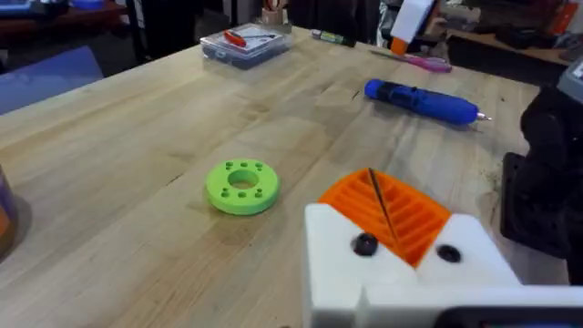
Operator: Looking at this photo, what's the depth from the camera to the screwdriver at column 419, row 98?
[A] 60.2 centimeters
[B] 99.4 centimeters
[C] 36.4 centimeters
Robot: [A] 60.2 centimeters
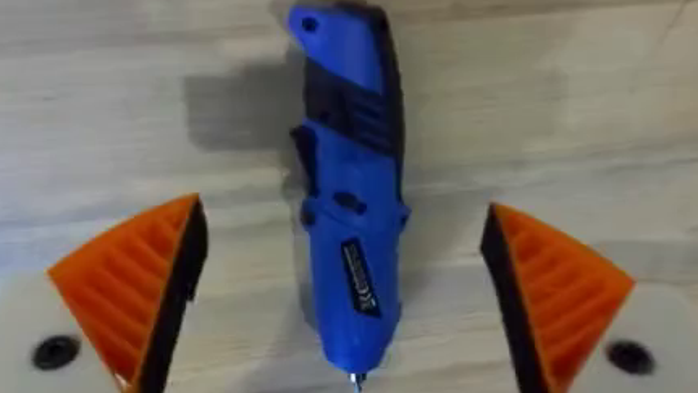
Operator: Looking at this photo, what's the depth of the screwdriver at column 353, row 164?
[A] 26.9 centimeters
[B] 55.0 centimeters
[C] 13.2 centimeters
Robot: [A] 26.9 centimeters
